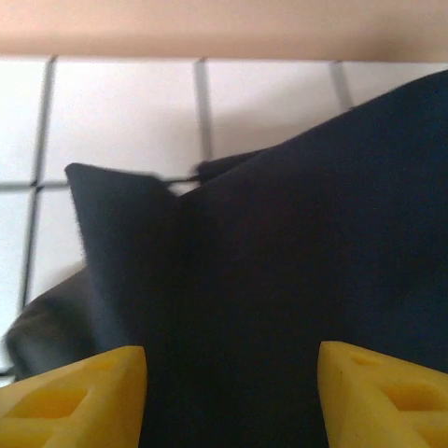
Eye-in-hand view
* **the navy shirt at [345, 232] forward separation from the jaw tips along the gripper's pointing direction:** 73 mm.
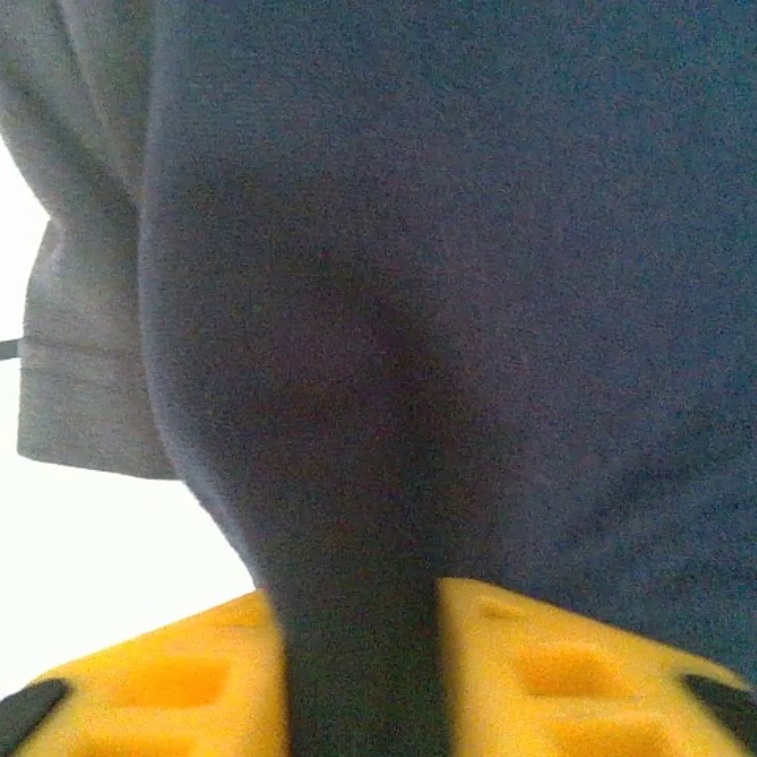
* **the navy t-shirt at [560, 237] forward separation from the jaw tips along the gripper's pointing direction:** 33 mm.
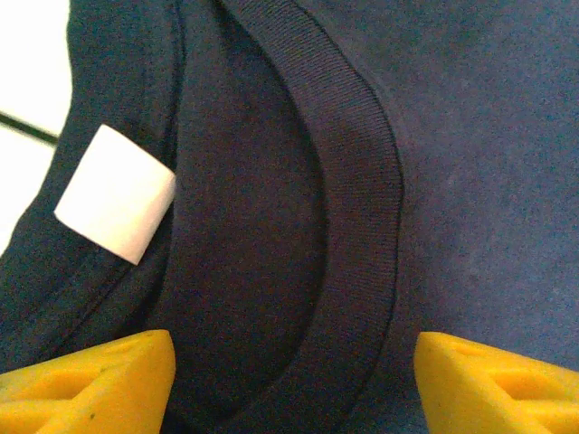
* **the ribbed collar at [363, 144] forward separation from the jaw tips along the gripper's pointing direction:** 35 mm.
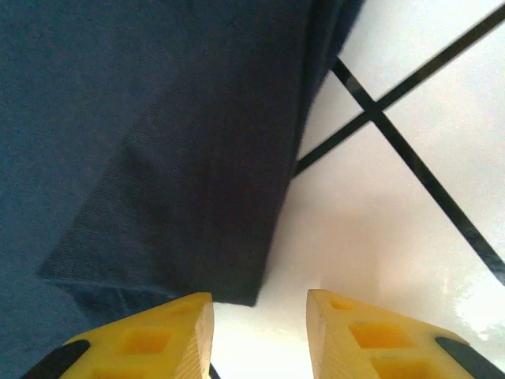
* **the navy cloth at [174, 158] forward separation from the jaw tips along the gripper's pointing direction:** 42 mm.
